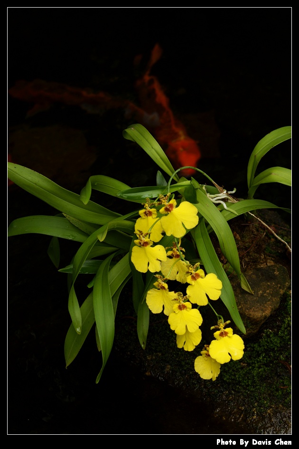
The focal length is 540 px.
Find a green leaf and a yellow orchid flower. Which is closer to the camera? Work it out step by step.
Green leaf: pixel (104, 311), depth ≈ 73.2 cm
Yellow orchid flower: pixel (147, 255), depth ≈ 65.2 cm
Comparison: 65.2 < 73.2
Answer: yellow orchid flower
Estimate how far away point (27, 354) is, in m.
0.874
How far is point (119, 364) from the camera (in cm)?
85.5
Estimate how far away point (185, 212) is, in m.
0.645
